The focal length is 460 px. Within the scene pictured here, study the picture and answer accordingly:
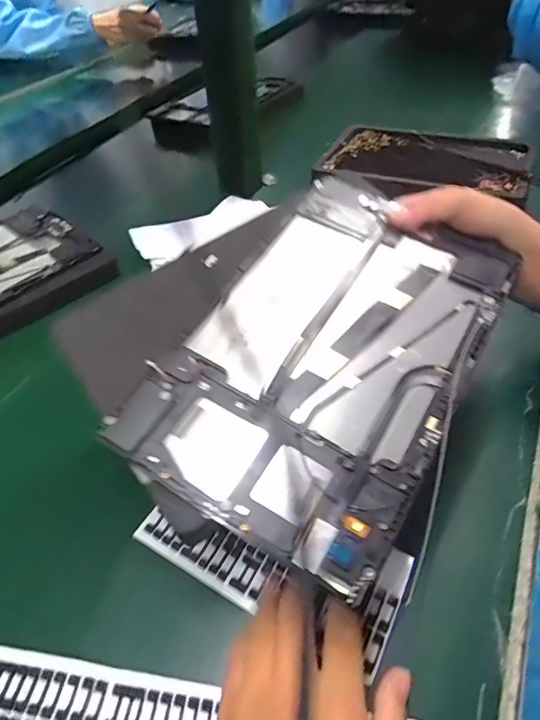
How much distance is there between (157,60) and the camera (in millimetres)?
1112

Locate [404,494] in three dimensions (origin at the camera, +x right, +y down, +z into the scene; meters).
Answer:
(0.064, 0.064, 0.218)

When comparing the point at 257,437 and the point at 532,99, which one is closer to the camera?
the point at 257,437

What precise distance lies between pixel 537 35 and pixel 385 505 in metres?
0.77

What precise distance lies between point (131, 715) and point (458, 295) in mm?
289

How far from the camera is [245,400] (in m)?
0.24

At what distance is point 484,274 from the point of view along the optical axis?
11.62 inches

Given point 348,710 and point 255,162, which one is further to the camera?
point 255,162

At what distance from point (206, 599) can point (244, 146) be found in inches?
18.93

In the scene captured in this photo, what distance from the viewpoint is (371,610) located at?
9.96 inches

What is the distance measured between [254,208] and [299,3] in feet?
7.68

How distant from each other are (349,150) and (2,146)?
0.97m

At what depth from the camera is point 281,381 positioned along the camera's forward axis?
249 mm

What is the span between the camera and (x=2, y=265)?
1.588 feet

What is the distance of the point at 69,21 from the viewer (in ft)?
3.35

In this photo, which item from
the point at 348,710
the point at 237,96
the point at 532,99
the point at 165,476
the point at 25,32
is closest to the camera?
the point at 348,710

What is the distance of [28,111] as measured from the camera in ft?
3.63

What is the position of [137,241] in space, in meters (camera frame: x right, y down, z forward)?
(-0.142, -0.127, 0.494)

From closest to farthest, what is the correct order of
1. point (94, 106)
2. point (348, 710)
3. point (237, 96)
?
point (348, 710)
point (237, 96)
point (94, 106)

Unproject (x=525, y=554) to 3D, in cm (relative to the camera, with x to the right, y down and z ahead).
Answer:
(14.8, 11.3, 26.7)

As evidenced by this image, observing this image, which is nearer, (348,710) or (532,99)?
(348,710)

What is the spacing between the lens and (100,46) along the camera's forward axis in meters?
1.04

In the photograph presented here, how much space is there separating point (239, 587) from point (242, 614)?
1.4cm
